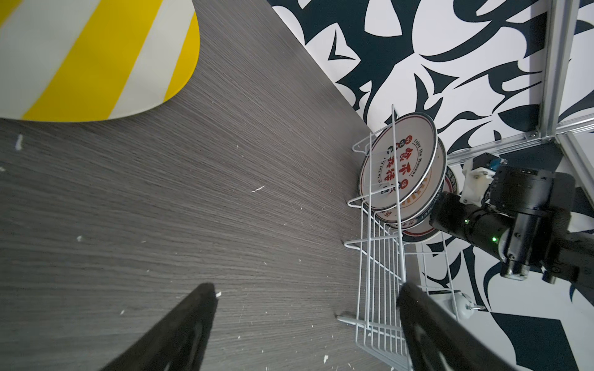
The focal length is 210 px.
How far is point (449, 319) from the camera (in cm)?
6.5
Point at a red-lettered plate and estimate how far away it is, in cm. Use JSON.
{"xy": [415, 126], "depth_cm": 40.9}
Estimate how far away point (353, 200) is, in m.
0.421
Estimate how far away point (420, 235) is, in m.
0.471
